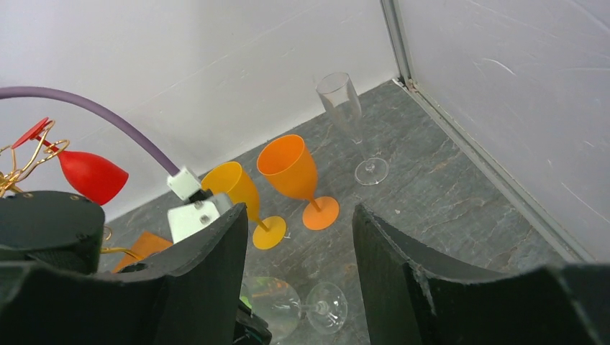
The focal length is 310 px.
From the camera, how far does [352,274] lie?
1.577 ft

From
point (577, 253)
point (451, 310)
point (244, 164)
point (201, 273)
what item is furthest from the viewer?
point (244, 164)

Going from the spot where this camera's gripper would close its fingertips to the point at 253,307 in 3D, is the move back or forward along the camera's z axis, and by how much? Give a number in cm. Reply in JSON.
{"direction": "forward", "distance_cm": 15.4}

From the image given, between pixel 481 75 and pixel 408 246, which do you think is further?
pixel 481 75

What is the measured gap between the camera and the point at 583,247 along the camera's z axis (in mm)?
380

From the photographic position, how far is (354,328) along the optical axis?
1.400ft

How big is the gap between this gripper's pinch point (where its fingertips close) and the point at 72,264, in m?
0.130

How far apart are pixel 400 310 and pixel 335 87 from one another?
438mm

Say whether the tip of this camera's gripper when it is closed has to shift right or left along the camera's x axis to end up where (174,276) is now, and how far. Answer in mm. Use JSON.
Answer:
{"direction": "left", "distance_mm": 26}

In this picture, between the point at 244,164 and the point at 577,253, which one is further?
the point at 244,164

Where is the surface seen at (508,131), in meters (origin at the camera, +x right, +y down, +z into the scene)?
(0.307, -0.062, 0.460)

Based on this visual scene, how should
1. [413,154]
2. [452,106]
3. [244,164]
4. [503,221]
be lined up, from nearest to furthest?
[503,221]
[413,154]
[452,106]
[244,164]

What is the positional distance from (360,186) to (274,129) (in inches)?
13.83

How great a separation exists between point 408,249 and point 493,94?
18.34 inches

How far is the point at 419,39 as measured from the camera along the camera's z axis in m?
0.639

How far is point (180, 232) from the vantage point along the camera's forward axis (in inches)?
7.95

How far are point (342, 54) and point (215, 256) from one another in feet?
2.413

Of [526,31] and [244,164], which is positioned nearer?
[526,31]

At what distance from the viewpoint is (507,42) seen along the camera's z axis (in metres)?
0.369

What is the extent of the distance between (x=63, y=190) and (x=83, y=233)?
878 mm

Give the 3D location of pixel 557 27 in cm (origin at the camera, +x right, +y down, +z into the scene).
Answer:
(23.9, -13.7, 29.0)

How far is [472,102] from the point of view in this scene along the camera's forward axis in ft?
1.754

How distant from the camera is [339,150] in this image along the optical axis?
68.3 centimetres

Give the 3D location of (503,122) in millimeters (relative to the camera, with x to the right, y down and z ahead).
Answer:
(301, -77, 464)

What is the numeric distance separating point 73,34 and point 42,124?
9.26 inches

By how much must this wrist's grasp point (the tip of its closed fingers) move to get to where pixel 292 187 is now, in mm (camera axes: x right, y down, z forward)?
(-16, 6, 333)

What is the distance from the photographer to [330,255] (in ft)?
1.704
